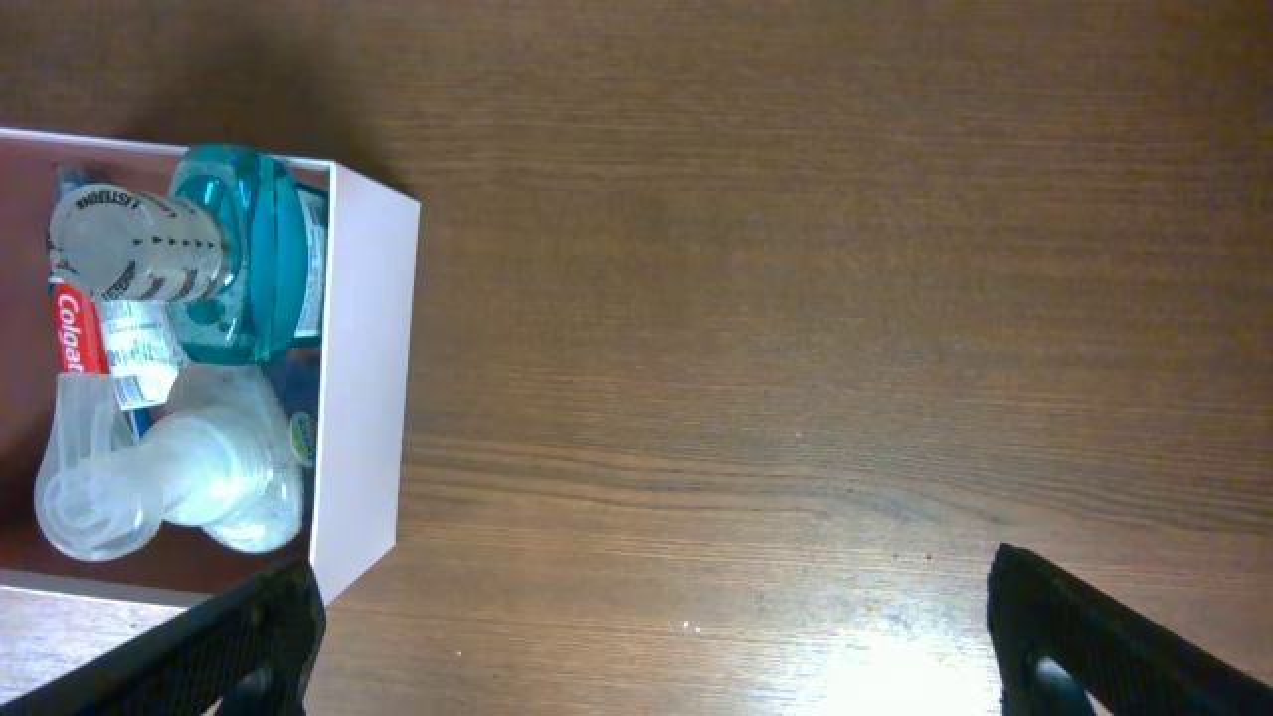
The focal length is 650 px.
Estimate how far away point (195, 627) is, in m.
0.071
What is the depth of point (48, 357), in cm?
34.6
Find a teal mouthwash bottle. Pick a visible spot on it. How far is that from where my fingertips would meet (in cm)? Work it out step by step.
Where the fingertips would meet: pixel (629, 593), depth ≈ 9.5 cm
Teal mouthwash bottle: pixel (213, 249), depth ≈ 20.6 cm
Forward = object depth - fingertip depth = 20.6 - 9.5 = 11.1 cm
Right of the fingertips ≈ -13.4 cm
Down from the fingertips ≈ -6.9 cm
Total distance = √(forward² + right² + down²) = √(11.1² + (-13.4)² + (-6.9)²) = 18.7 cm
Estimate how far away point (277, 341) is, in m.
0.238
